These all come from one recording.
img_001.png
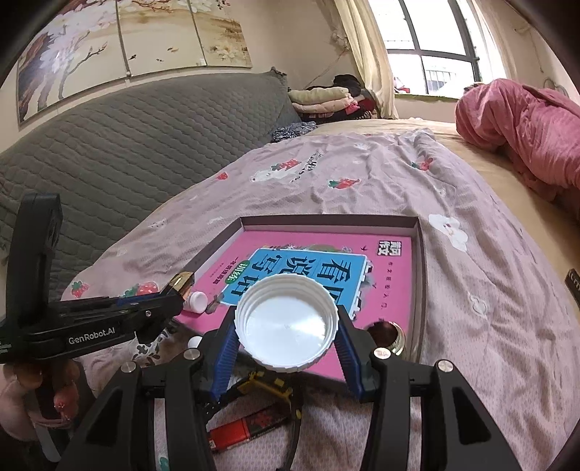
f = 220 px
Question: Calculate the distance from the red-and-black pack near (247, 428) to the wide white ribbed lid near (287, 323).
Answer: about 4.6 inches

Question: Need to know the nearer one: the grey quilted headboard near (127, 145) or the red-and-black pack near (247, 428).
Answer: the red-and-black pack

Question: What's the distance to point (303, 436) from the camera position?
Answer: about 5.2 inches

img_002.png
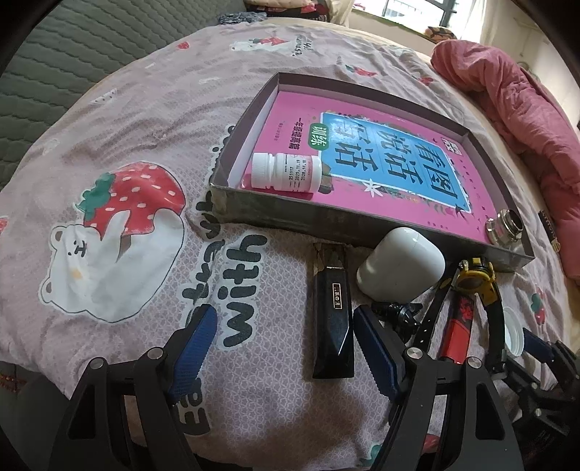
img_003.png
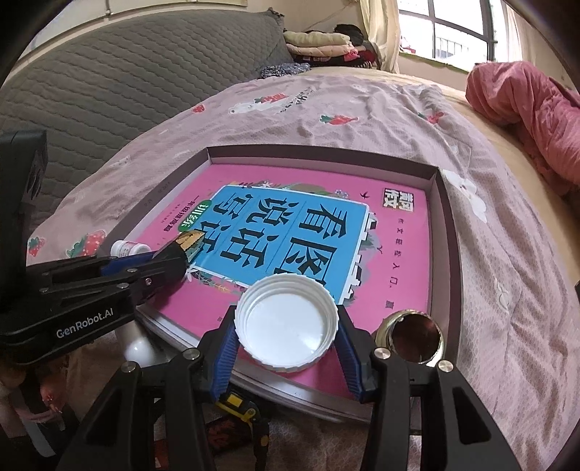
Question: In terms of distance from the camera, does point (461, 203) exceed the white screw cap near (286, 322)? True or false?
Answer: true

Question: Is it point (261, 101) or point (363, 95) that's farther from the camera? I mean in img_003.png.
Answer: point (261, 101)

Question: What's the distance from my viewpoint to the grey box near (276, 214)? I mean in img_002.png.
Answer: about 5.2 inches

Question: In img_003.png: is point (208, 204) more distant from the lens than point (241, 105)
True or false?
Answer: false

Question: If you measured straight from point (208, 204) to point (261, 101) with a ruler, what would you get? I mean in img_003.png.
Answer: about 18.7 inches

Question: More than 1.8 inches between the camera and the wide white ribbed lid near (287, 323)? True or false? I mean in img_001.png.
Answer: true

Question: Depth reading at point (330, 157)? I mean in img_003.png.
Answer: about 9.0 inches

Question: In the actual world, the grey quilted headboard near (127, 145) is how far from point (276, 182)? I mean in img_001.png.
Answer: about 23.5 inches

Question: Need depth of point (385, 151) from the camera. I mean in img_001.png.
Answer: about 22.9 inches

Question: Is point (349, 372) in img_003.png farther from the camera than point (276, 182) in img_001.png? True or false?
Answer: false

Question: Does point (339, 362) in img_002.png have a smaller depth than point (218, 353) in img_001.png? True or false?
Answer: false

